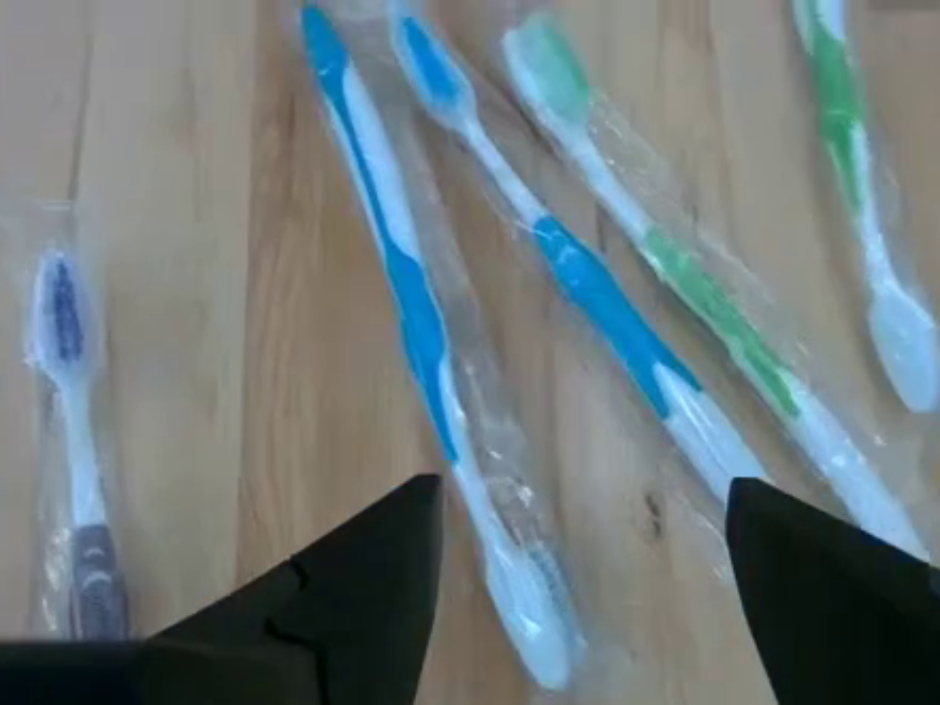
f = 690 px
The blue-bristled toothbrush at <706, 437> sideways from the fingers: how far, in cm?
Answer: Around 3.6 centimeters to the right.
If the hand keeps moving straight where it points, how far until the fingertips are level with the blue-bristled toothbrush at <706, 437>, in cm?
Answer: Approx. 6.1 centimeters.
